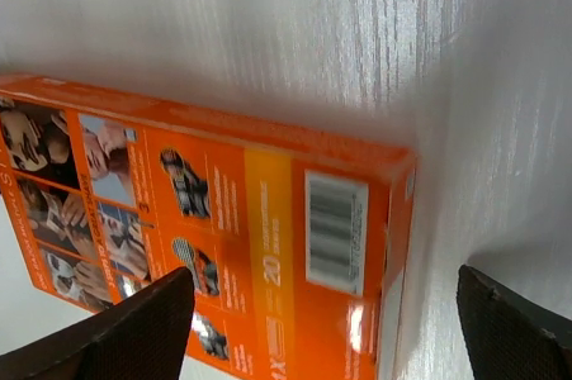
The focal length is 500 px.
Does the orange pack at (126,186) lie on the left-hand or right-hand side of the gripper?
left
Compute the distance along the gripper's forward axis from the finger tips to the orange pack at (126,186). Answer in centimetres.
about 3 centimeters
